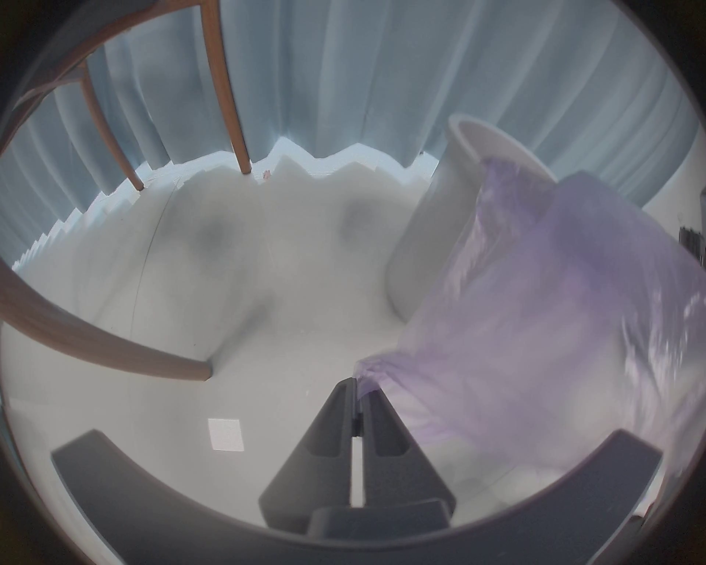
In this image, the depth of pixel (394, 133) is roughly 373 mm.
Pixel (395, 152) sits 410 mm from the camera.
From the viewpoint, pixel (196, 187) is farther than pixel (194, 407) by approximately 149 mm.
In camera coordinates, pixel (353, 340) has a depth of 279 mm.
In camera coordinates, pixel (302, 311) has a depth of 284 mm.
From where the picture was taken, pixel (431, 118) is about 305 mm away.
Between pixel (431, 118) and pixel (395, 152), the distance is 123 mm.
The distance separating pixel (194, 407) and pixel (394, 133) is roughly 650 mm.
